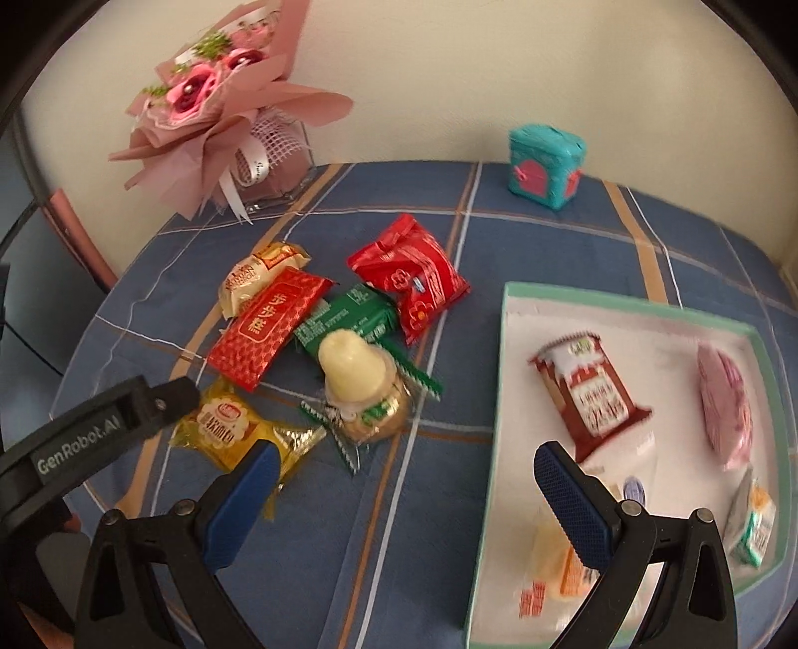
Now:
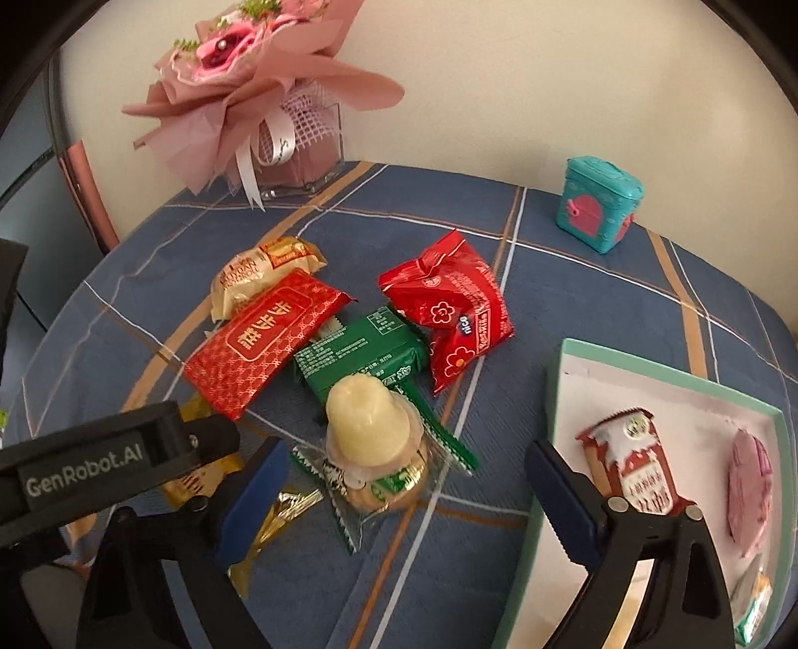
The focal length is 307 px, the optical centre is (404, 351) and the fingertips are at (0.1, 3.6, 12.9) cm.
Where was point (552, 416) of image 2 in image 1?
[500, 345]
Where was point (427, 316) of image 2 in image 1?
[389, 283]
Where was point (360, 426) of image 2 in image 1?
[345, 366]
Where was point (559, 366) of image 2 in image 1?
[502, 306]
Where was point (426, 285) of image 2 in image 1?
[384, 259]
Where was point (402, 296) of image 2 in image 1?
[368, 271]
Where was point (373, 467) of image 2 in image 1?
[361, 401]
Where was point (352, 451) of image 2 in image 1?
[343, 391]
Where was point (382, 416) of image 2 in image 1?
[361, 357]
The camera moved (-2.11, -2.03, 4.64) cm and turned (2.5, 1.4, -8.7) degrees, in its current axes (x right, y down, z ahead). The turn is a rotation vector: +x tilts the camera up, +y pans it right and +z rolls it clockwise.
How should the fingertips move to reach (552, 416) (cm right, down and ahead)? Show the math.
In image 1: (500, 345)
Lens distortion: too large to triangulate
Depth ≈ 14.5 cm
Right of the camera ≈ 7.8 cm
Down from the camera ≈ 3.4 cm
From the fingertips = (right, down, depth) - fingertips = (7.8, 3.4, 14.5) - (0.1, 3.6, 12.9) = (7.7, -0.2, 1.6) cm
Between the fingers? no
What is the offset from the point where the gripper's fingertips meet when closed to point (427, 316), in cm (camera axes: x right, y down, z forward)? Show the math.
In image 1: (389, 283)
Lens distortion: small
Corrected for the turn = (389, 283) rotated by (-2.5, -1.4, 8.7) degrees = (391, 295)
Disparity in x = 391 - 427 = -36 px
Pixels from centre = 391 - 404 = -13 px
Depth = (focal length × move right - pixels from centre × move ahead) / disparity = (307 × (-2.11) - (-13) × 4.64) / (-36) = (-647.77 - (-60.32)) / (-36) = -587.45 / (-36) = 16.3 cm
Right of the camera = (x - centre x) × depth / focal length = (427 - 404) × 16.3 / 307 = 1.2 cm
Down from the camera = (y - centre y) × depth / focal length = (316 - 351) × 16.3 / 307 = -1.9 cm
From the fingertips = (right, down, depth) - fingertips = (1.2, -1.9, 16.3) - (0.1, 3.6, 12.9) = (1.1, -5.5, 3.4) cm
Between the fingers? no
